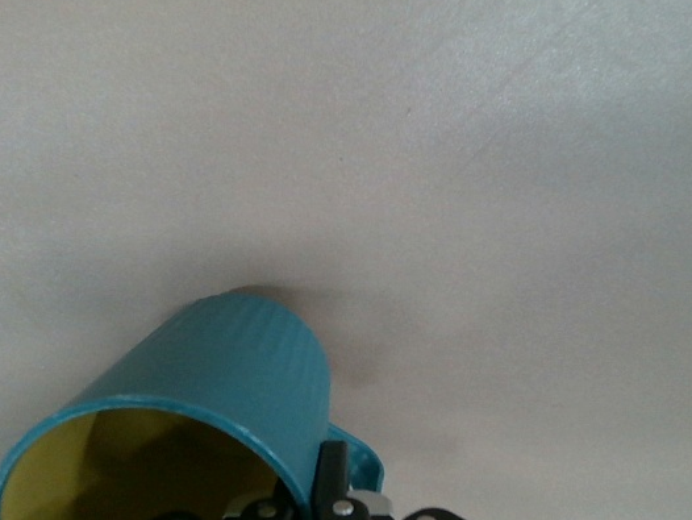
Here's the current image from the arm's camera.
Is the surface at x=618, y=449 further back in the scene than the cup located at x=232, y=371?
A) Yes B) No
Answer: A) Yes
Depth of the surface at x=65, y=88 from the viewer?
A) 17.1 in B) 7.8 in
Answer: B) 7.8 in
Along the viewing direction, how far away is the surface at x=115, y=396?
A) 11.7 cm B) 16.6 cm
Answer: A) 11.7 cm
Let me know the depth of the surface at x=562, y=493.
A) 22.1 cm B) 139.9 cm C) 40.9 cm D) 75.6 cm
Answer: A) 22.1 cm
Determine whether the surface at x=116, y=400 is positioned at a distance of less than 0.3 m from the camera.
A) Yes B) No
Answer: A) Yes
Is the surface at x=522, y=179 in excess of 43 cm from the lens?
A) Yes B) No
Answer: B) No
